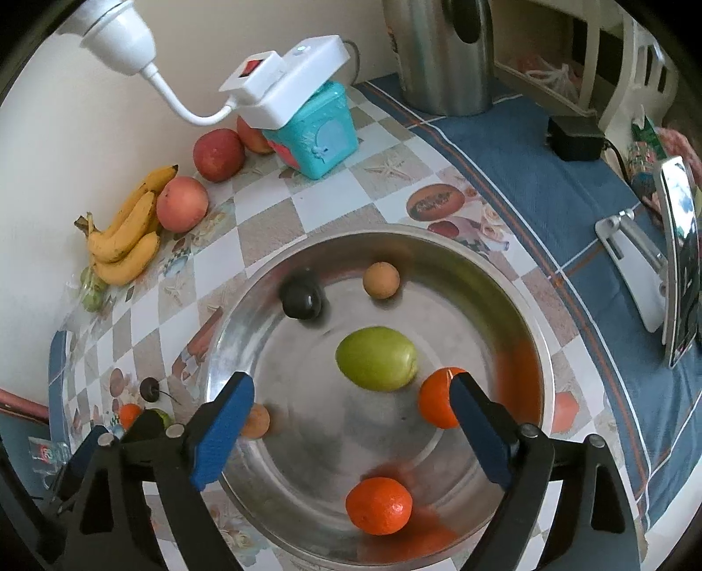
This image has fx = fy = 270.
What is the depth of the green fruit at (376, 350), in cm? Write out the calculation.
Physical size ≈ 3.8 cm
Edge pixels: (376, 326), (376, 390)
Apparent size = 390 - 326 = 64 px
Distance = focal length × physical size / apparent size = 270 × 3.8 / 64 = 16.0 cm
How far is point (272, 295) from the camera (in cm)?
20.1
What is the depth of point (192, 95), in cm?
25.1
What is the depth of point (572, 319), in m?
0.147
